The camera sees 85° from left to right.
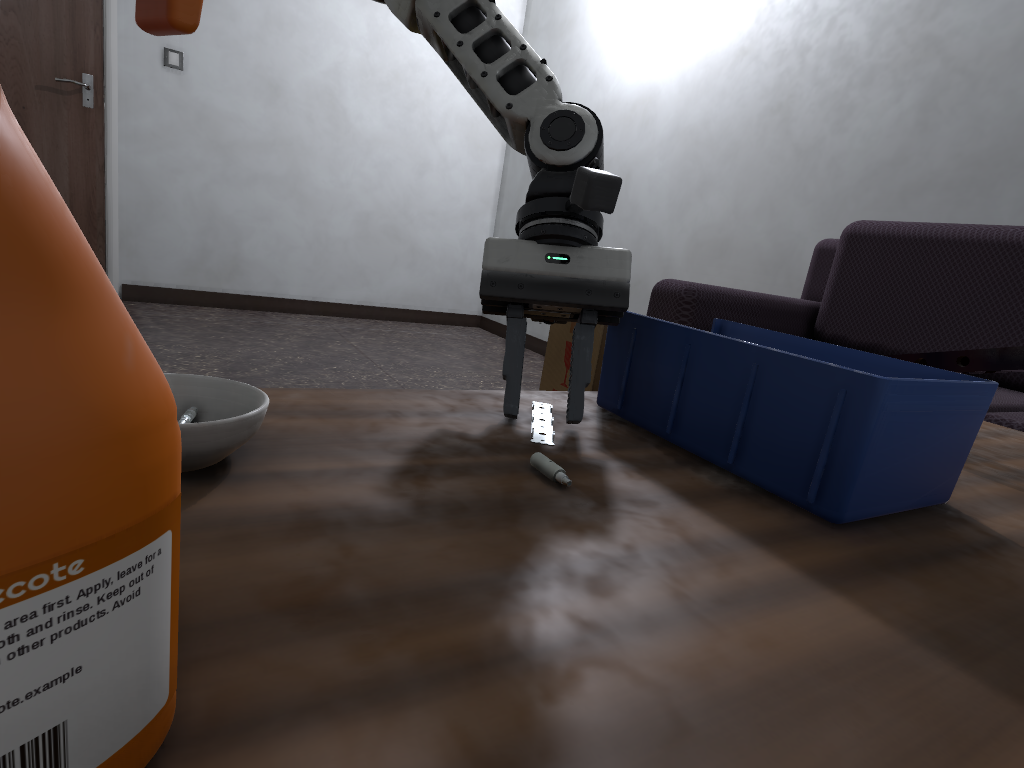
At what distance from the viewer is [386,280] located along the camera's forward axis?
368.4 centimetres

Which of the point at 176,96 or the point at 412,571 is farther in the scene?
the point at 176,96

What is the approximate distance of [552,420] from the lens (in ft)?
1.396

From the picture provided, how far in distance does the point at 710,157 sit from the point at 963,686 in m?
2.492

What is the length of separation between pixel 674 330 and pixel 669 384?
0.041 metres

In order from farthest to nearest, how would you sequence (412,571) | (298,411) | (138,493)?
(298,411) > (412,571) > (138,493)

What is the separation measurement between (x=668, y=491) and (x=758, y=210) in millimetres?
2138

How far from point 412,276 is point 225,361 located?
176.7cm

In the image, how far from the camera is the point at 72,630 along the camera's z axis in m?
0.098

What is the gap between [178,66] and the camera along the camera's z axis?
2.847 m

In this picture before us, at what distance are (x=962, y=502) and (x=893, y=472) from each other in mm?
122

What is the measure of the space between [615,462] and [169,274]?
340.1 centimetres

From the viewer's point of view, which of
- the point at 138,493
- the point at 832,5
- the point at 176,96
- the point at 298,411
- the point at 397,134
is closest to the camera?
the point at 138,493

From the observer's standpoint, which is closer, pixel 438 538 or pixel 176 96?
pixel 438 538

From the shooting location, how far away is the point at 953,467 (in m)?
0.380

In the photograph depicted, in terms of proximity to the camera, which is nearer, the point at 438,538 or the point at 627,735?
the point at 627,735

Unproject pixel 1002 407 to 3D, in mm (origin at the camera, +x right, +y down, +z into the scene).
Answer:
(867, 42, 994)

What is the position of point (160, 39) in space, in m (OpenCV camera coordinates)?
(-1.744, -1.709, 2.791)

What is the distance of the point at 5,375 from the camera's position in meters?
0.084

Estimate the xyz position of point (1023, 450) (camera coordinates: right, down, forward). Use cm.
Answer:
(56.1, 7.3, 61.7)

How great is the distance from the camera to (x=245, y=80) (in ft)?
9.870

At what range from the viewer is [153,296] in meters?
3.068

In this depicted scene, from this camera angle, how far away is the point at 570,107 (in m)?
0.436
